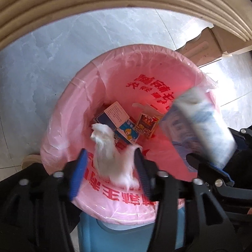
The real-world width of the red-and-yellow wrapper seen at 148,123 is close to 0.054 metres.
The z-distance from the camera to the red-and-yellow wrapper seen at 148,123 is 0.326 metres.
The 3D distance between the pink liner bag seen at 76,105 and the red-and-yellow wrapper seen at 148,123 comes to 0.240 metres.
